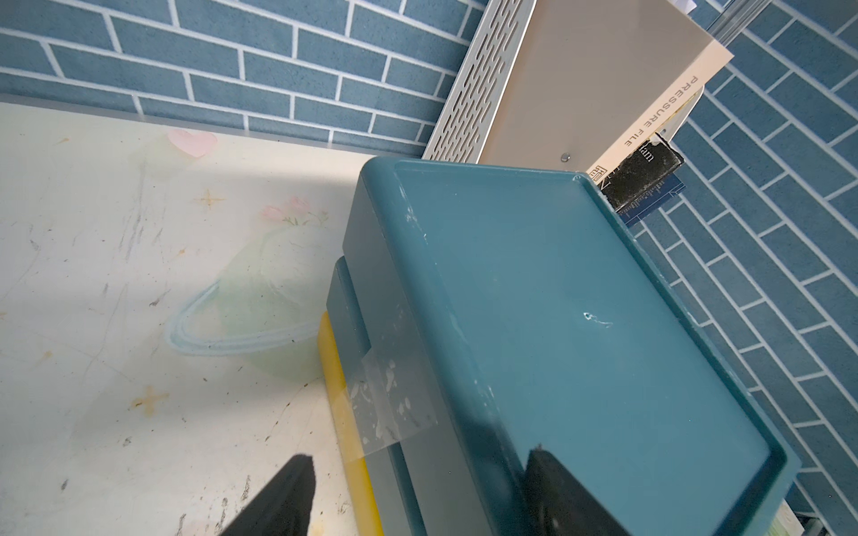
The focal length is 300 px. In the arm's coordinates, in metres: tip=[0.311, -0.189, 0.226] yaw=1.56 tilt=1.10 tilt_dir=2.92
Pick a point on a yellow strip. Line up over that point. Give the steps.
Yellow strip: at (362, 494)
Spot straight below the gripper: (322, 484)
Offset right in the image ≈ 0.026 m
Offset up in the image ≈ -0.007 m
Image right, in the arm's axes = (cos(yaw), sin(yaw)) = (cos(1.56), sin(1.56)) = (0.011, 1.000)
Image up, in the arm's axes = (-sin(yaw), cos(yaw)) = (-1.000, 0.011)
Move = offset right × image right + offset up × image up = 0.026 × (0.011, 1.000) + (-0.007) × (-1.000, 0.011) = (0.007, 0.026) m
New position = tip + move = (0.311, -0.189) + (0.007, 0.026) = (0.318, -0.163) m
Length of the move = √(0.007² + 0.026²) = 0.027 m
Lined up to begin with (within 0.02 m)? 0.027 ≥ 0.02, so no
